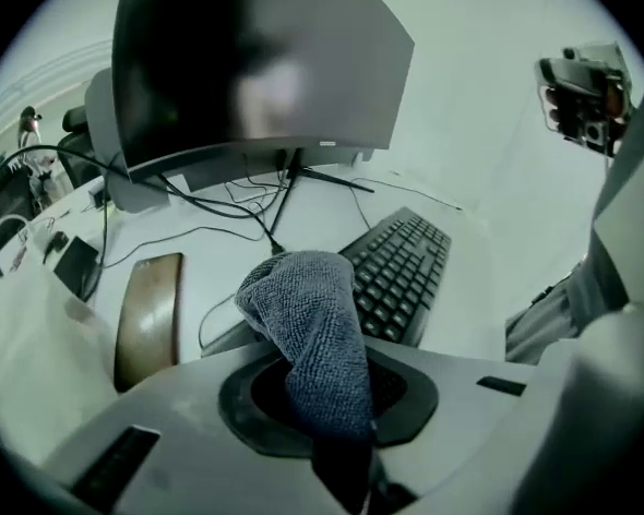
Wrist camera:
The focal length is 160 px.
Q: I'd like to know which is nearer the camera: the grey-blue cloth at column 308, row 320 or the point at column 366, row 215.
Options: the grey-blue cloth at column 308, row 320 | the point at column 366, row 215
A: the grey-blue cloth at column 308, row 320
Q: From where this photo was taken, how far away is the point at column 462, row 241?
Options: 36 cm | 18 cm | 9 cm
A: 36 cm
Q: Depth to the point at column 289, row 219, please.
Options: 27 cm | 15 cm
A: 27 cm
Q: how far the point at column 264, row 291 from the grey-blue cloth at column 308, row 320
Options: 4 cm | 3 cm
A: 3 cm
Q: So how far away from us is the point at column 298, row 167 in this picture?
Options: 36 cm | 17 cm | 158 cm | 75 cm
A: 36 cm
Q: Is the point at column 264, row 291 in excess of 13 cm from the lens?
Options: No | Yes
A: No
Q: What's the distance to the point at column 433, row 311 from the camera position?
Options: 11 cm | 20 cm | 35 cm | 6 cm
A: 20 cm
